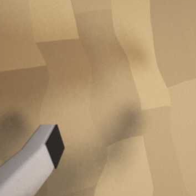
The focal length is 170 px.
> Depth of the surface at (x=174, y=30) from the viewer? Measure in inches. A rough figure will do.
7 inches
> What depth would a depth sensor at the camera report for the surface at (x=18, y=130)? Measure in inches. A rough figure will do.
7 inches
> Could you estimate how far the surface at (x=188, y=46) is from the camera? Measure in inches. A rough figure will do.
7 inches
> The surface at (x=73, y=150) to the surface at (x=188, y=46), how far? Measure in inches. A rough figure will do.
7 inches
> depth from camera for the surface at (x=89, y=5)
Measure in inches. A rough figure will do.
7 inches
